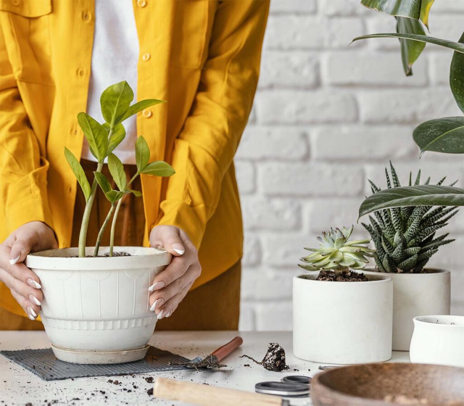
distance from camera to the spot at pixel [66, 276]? 1.28 m
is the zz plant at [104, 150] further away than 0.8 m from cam yep
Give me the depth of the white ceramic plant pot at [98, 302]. 1.28 m
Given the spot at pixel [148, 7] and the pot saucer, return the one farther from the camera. the spot at pixel [148, 7]
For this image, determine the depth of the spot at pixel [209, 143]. 1.59 m
